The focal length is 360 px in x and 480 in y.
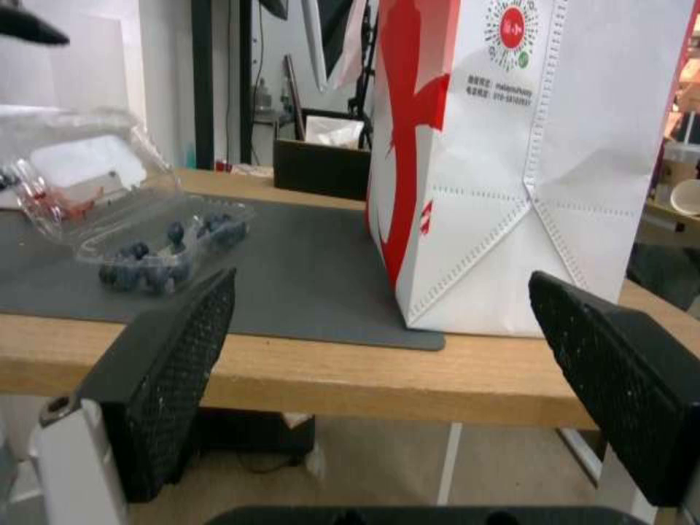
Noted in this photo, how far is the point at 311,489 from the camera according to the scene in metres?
1.156

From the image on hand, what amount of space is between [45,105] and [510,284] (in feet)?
3.294

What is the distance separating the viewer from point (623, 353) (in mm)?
79

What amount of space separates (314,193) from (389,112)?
0.412 meters

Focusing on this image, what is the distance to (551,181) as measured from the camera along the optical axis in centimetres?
29.2

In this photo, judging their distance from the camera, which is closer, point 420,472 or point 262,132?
point 420,472

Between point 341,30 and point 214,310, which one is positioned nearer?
point 214,310

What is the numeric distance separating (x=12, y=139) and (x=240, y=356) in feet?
1.352

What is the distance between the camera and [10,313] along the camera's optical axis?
27.9cm

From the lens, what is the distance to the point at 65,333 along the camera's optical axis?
10.63 inches

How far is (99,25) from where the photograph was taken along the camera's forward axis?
721 millimetres

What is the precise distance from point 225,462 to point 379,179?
1.090m

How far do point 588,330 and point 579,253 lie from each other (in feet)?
0.859

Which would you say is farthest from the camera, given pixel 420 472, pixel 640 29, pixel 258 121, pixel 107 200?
pixel 258 121

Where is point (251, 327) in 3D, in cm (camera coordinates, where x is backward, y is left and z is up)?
(-29.9, 8.3, -4.0)

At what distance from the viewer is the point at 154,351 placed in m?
0.076

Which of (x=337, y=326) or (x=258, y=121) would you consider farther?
(x=258, y=121)

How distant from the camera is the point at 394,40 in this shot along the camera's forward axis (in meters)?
0.339

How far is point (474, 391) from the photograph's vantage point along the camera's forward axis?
255 mm

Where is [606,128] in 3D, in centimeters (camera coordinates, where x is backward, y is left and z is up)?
(-28.1, -20.9, 8.3)

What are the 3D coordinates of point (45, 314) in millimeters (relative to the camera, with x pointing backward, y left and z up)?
(-283, 247, -31)

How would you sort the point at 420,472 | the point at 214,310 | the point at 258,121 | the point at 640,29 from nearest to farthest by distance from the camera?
the point at 214,310 < the point at 640,29 < the point at 420,472 < the point at 258,121

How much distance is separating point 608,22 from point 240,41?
1.327 meters
